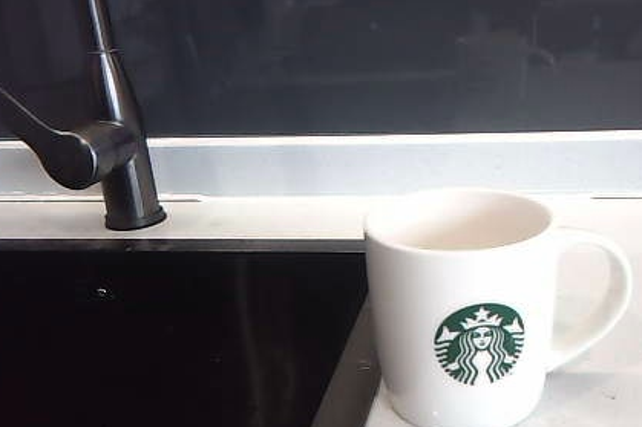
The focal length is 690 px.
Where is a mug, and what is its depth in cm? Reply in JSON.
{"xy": [460, 259], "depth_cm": 25.2}
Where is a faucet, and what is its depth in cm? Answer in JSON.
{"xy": [106, 152], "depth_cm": 52.8}
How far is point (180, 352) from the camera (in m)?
0.538
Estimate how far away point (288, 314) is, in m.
0.518
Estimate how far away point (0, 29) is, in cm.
61.9
